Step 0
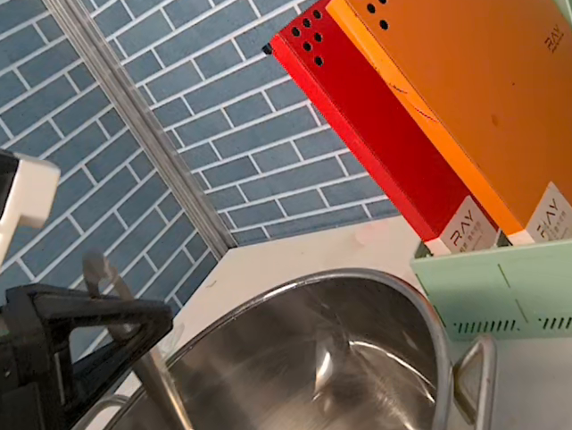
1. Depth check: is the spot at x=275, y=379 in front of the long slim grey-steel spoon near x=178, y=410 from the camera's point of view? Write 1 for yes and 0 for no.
0
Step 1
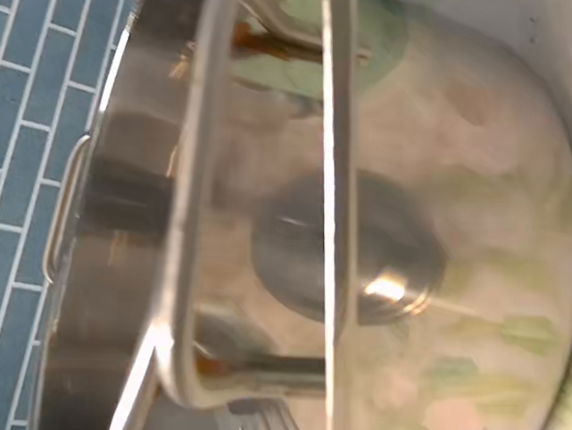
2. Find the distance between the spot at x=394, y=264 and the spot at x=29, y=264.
Around 28.7 inches
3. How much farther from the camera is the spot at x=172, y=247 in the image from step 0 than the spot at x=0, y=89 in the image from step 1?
9.3 inches
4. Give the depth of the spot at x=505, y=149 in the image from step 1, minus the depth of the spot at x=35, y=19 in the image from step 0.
-27.5 inches
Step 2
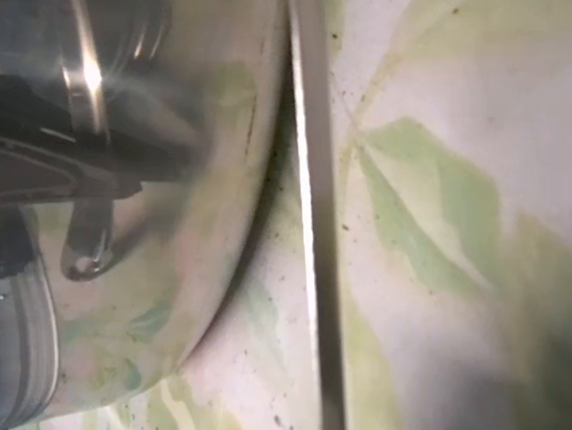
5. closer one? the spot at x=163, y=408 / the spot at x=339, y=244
The spot at x=339, y=244
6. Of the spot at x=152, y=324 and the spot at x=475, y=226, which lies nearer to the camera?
The spot at x=475, y=226
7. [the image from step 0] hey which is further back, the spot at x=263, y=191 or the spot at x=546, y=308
The spot at x=263, y=191
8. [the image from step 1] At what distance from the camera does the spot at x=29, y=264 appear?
Around 32.4 inches
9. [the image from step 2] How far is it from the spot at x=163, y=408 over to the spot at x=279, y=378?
Around 2.9 inches
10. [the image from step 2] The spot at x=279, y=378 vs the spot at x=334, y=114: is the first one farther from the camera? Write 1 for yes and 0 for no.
1
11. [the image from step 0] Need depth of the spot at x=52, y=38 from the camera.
Around 36.7 inches
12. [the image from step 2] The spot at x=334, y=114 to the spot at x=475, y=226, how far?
Around 1.5 inches
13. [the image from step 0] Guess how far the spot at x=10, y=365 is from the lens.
Around 11.8 inches
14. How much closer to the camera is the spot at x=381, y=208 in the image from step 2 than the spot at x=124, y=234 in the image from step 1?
11.3 inches
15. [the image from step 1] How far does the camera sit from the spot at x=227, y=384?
Around 6.7 inches
